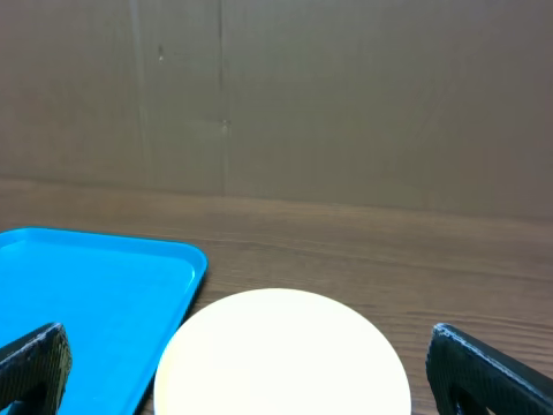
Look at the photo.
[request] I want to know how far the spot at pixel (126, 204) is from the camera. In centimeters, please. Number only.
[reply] 60.9
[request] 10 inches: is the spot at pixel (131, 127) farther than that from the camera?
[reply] yes
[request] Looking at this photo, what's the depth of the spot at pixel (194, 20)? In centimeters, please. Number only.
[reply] 55.0
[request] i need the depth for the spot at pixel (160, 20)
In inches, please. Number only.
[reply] 21.9
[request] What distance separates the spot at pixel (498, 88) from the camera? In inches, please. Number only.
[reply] 21.1
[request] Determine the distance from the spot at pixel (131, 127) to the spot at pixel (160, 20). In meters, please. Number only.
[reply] 0.183
